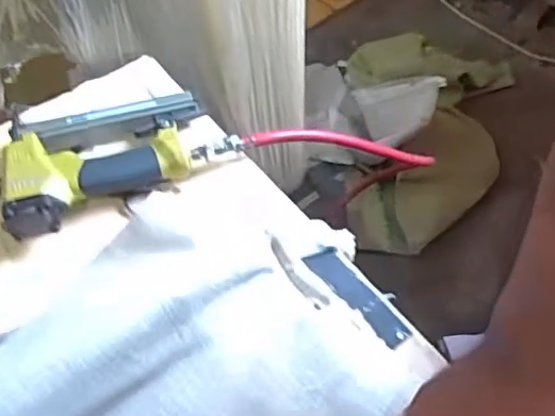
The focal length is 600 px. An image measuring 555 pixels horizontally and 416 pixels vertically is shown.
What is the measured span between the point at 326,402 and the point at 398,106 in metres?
0.82

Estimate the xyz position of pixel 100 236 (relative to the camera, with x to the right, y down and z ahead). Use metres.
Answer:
(-0.170, 0.028, 0.577)

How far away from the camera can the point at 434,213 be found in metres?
1.19

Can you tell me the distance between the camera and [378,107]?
3.939 ft

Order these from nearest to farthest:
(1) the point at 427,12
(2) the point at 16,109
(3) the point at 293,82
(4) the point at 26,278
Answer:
(4) the point at 26,278
(2) the point at 16,109
(3) the point at 293,82
(1) the point at 427,12

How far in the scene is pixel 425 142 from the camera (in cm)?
122.0

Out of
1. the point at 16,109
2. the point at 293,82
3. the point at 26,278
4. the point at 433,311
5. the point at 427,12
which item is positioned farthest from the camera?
the point at 427,12

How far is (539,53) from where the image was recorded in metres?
1.50

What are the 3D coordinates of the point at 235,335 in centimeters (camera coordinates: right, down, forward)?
(-3.3, 10.1, 46.8)

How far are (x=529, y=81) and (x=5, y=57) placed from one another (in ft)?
3.92

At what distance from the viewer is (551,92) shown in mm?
1407

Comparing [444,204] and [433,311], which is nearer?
[433,311]

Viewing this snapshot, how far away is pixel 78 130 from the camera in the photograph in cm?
61.6

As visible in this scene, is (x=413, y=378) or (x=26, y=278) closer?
(x=413, y=378)

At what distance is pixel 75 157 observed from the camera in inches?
22.97

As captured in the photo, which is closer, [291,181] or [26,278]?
[26,278]

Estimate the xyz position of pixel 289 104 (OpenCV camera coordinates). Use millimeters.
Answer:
(17, -148, 859)

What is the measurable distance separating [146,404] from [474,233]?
87.0cm

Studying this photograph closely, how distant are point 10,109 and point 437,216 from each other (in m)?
0.80

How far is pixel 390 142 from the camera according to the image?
1.13 metres

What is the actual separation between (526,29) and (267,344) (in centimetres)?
133.4

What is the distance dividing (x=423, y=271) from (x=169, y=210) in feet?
2.05

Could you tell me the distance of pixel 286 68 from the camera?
0.83 metres
